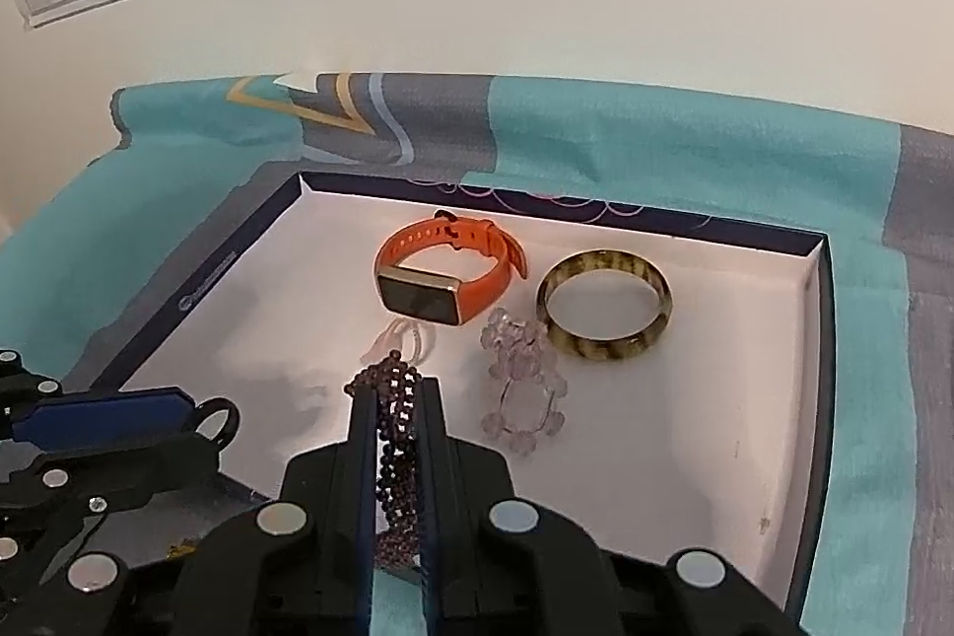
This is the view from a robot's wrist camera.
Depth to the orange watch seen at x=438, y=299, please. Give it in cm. 26.9
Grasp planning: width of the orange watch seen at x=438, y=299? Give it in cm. 6.8
